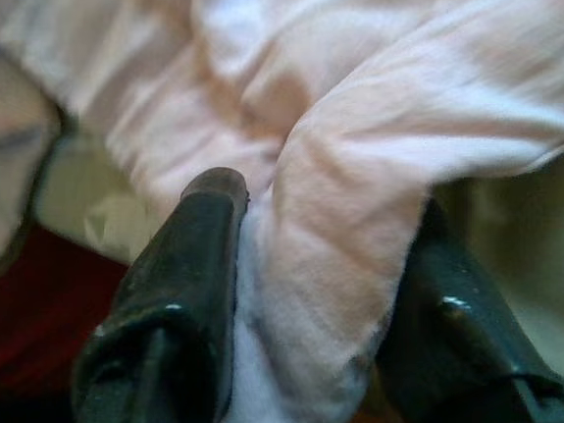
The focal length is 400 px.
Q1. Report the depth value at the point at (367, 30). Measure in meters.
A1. Roughly 0.087m.

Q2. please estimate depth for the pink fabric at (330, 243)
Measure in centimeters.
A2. Roughly 6.2cm.

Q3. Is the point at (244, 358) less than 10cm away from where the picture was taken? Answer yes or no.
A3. Yes.

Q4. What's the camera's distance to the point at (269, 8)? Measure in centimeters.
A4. Roughly 10.1cm.

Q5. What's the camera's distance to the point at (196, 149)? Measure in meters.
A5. Roughly 0.125m.

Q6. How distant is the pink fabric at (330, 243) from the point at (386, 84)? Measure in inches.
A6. Roughly 1.2in.

